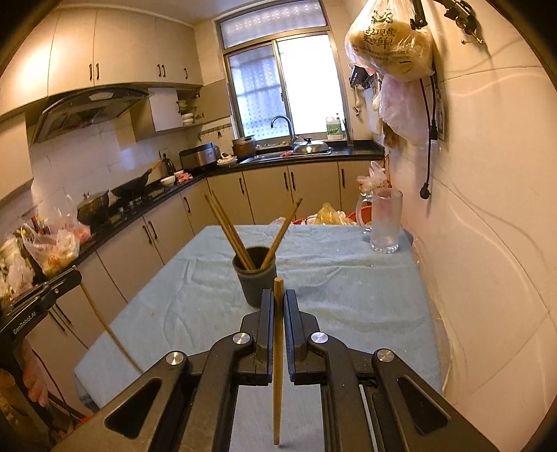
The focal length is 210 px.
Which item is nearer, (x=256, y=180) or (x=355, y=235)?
(x=355, y=235)

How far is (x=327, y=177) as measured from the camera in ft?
4.61

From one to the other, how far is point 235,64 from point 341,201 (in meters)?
1.79

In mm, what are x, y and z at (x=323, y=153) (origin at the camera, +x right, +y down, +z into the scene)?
(348, -606, 1390)

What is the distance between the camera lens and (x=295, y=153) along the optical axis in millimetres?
1532

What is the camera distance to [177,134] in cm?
190.5

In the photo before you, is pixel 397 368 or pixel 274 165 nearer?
pixel 397 368

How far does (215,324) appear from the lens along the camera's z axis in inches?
14.96

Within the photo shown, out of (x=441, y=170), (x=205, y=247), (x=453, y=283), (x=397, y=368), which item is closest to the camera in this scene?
(x=397, y=368)

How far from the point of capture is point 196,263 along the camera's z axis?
0.58 m

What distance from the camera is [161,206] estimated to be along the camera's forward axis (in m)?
1.23

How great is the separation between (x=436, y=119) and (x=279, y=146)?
5.445 ft

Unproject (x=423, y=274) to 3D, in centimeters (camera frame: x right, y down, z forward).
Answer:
(53.1, 12.2, 62.1)

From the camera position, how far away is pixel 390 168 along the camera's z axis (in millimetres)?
1071

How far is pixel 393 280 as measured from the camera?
396 millimetres

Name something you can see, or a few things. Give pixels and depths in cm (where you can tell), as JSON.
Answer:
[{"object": "frosted glass mug", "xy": [385, 223]}, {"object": "cup", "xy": [256, 282], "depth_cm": 36.8}]

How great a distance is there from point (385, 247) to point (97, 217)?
1.41 m

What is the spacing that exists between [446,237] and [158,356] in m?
0.73
